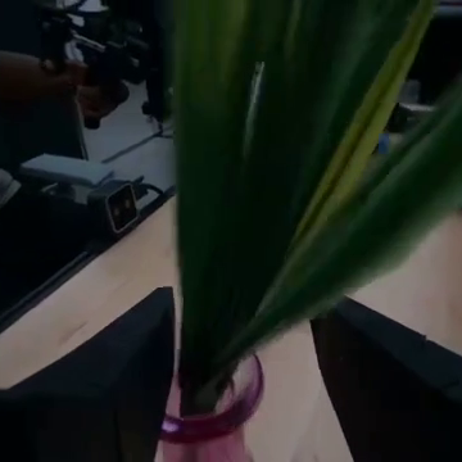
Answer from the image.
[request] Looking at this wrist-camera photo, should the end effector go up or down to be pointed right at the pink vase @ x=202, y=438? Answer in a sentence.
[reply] The answer is down.
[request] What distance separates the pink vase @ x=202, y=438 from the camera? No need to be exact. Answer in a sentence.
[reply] It's 0.10 m away.
